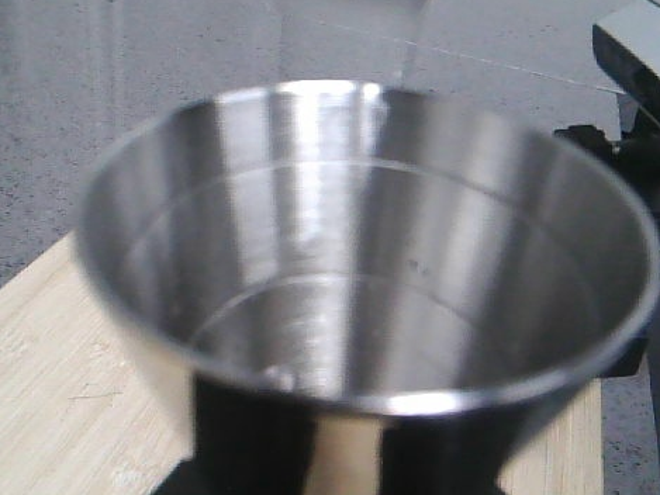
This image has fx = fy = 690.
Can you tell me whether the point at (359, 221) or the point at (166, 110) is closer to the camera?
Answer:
The point at (359, 221)
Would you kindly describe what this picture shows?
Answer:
It shows a close view into an open, shiny metal cup on a pale wooden board, with a speckled grey surface behind it.
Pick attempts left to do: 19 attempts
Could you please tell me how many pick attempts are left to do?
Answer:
There are 19 pick attempts left to do.
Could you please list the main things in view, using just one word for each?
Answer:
Cup, board
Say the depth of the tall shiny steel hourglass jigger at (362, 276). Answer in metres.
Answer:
0.119 m
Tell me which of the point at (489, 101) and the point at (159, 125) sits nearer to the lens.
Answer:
The point at (159, 125)
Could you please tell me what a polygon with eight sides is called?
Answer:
An octagon
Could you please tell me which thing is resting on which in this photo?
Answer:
The shiny metal cup is on the light wooden board.
